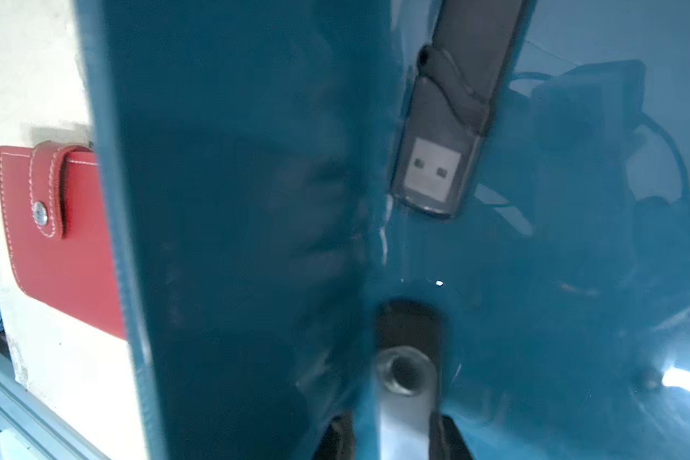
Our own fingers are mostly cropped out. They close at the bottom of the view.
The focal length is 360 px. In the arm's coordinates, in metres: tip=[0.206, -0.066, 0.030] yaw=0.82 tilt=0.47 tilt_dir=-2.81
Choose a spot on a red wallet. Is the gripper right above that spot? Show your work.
Red wallet: pixel (58, 238)
Going straight down, the gripper lands at: (402, 423)
Gap right in the image ≈ -0.153 m
Gap up in the image ≈ 0.032 m
Image right, in the arm's axes = (cos(yaw), sin(yaw)) = (cos(0.82), sin(0.82)) = (0.682, 0.731)
Image up, in the arm's axes = (-sin(yaw), cos(yaw)) = (-0.731, 0.682)
Move = gap right × image right + gap up × image up = -0.153 × (0.682, 0.731) + 0.032 × (-0.731, 0.682) = (-0.128, -0.090) m
Target = tip + move = (0.206, -0.066) + (-0.128, -0.090) = (0.078, -0.156) m
Length of the move = √((-0.128)² + (-0.090)²) = 0.156 m
Lined up (within 0.02 m)? 0.156 ≥ 0.02, so no
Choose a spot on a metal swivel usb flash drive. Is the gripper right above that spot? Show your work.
Metal swivel usb flash drive: pixel (406, 390)
Going straight down, the gripper lands at: (402, 423)
Gap right in the image ≈ 0.000 m
Gap up in the image ≈ 0.010 m
Image right, in the arm's axes = (cos(yaw), sin(yaw)) = (cos(0.82), sin(0.82)) = (0.682, 0.731)
Image up, in the arm's axes = (-sin(yaw), cos(yaw)) = (-0.731, 0.682)
Move = gap right × image right + gap up × image up = 0.000 × (0.682, 0.731) + 0.010 × (-0.731, 0.682) = (-0.007, 0.007) m
Target = tip + move = (0.206, -0.066) + (-0.007, 0.007) = (0.199, -0.059) m
Length of the move = √((-0.007)² + 0.007²) = 0.010 m
Lined up (within 0.02 m)? 0.010 < 0.02, so yes
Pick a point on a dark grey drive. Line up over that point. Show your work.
Dark grey drive: pixel (457, 80)
Going straight down, the gripper lands at: (402, 423)
Gap right in the image ≈ 0.011 m
Gap up in the image ≈ 0.082 m
Image right, in the arm's axes = (cos(yaw), sin(yaw)) = (cos(0.82), sin(0.82)) = (0.682, 0.731)
Image up, in the arm's axes = (-sin(yaw), cos(yaw)) = (-0.731, 0.682)
Move = gap right × image right + gap up × image up = 0.011 × (0.682, 0.731) + 0.082 × (-0.731, 0.682) = (-0.052, 0.064) m
Target = tip + move = (0.206, -0.066) + (-0.052, 0.064) = (0.154, -0.002) m
Length of the move = √((-0.052)² + 0.064²) = 0.082 m
Already lined up (within 0.02 m)? 0.082 ≥ 0.02, so no
